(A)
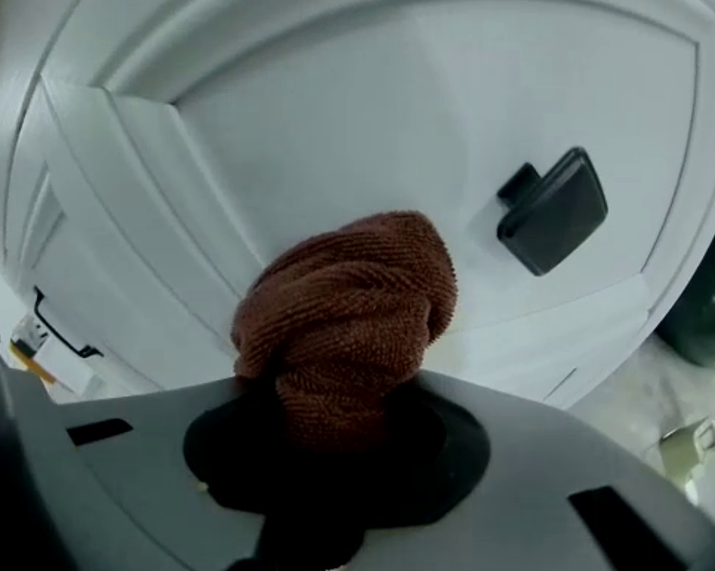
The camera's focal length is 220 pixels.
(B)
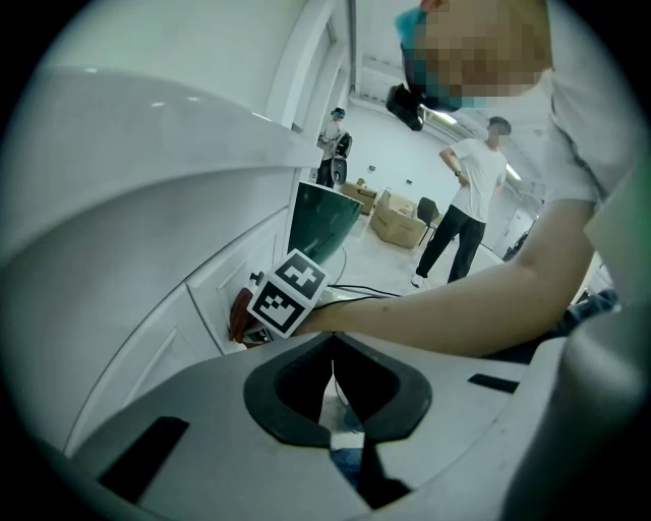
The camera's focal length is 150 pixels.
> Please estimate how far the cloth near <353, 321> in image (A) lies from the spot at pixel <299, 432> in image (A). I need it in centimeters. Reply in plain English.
4.7 cm or so.
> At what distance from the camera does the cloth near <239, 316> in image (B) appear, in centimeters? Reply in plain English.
About 22.2 cm.
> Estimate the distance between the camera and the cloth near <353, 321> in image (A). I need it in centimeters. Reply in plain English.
Roughly 7.4 cm.
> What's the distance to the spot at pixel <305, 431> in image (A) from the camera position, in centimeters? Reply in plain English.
7.5 cm.
